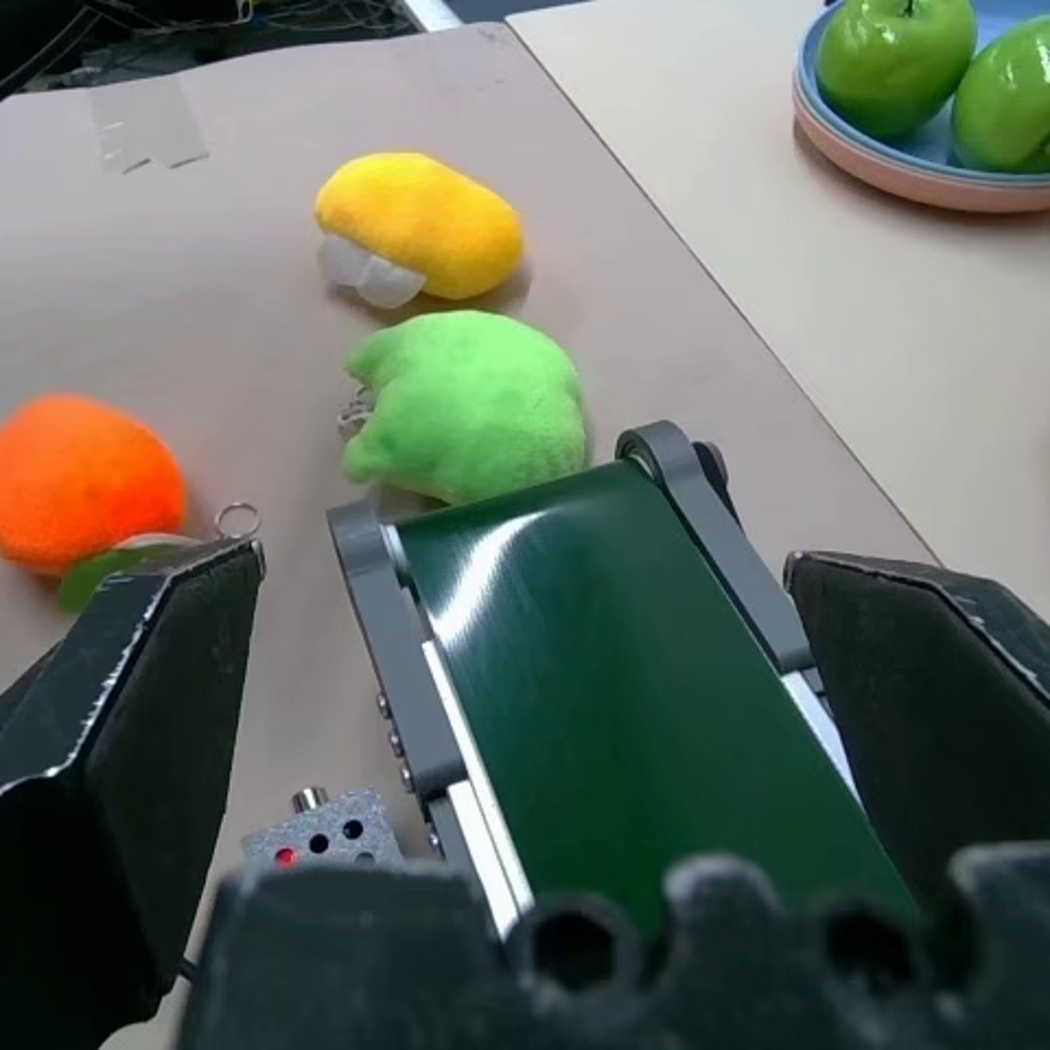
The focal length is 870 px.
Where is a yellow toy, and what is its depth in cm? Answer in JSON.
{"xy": [418, 226], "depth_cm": 38.2}
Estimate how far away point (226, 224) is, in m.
0.456
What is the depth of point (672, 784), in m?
0.215
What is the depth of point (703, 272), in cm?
42.8
